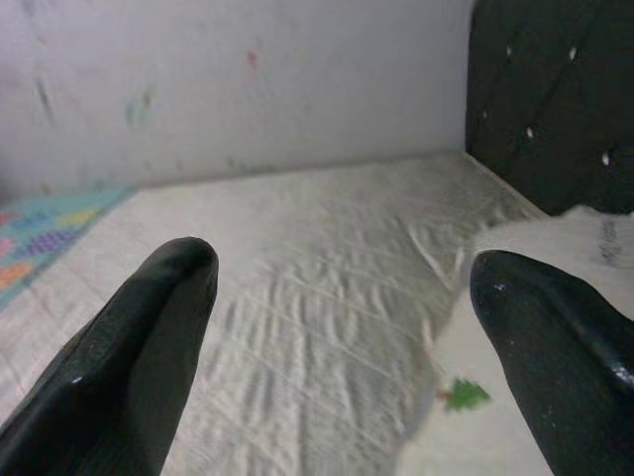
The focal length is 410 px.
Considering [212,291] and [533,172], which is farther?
[533,172]

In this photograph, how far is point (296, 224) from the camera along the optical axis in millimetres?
1028

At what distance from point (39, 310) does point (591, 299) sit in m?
0.986

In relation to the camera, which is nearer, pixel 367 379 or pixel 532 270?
pixel 532 270

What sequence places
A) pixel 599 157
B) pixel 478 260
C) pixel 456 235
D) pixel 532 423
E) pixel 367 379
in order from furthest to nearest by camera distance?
1. pixel 456 235
2. pixel 599 157
3. pixel 367 379
4. pixel 478 260
5. pixel 532 423

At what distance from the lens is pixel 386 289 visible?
2.463ft

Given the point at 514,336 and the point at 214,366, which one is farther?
the point at 214,366

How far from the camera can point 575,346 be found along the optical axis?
0.215 feet

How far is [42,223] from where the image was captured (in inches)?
48.21

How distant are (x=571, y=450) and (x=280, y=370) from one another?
0.566 metres

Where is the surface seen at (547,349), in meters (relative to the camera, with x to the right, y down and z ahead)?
(0.040, 0.020, 0.073)

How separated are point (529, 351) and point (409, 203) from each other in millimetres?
1003

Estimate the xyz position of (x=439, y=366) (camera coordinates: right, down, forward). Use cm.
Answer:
(12.9, 14.4, 45.1)

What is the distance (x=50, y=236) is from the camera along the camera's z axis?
1.132 m

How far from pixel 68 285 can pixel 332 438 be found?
2.348 feet

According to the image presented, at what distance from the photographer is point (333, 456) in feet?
1.554

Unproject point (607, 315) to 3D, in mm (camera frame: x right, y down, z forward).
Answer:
(47, 13, 67)

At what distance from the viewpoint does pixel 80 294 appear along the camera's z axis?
0.854m

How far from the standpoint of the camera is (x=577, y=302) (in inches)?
2.75

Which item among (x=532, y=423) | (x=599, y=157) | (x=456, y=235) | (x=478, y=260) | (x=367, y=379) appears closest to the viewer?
(x=532, y=423)

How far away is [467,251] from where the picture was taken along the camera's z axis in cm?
67.5

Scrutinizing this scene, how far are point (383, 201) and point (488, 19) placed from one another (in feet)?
1.855

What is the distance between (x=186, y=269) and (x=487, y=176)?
46.96 inches
